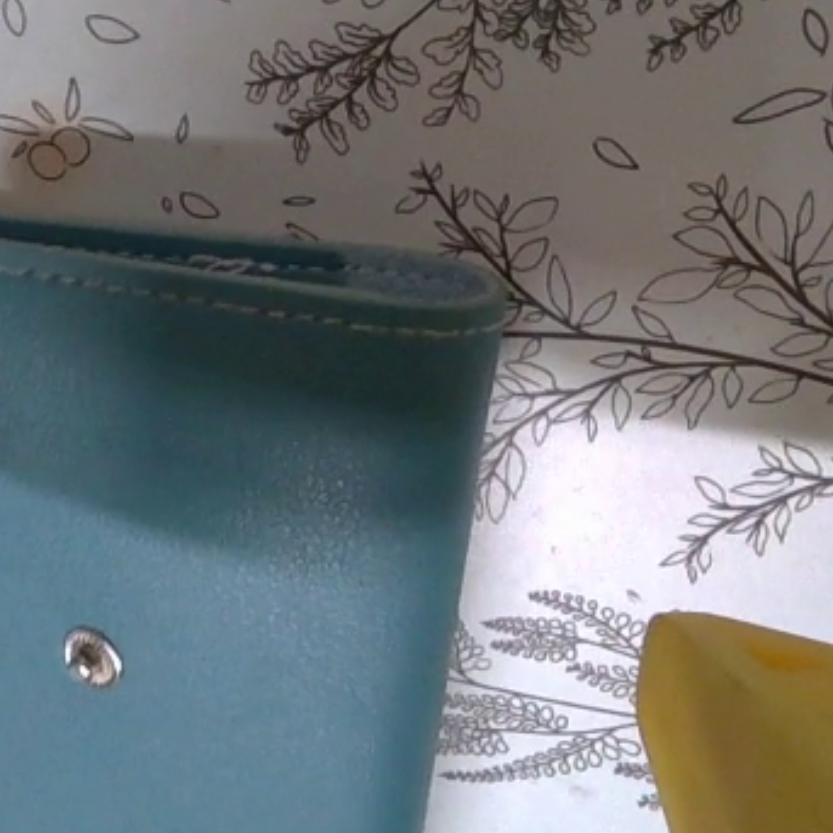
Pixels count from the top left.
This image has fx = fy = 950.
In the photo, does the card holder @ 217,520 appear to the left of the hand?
Yes.
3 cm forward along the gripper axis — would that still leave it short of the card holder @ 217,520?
No.
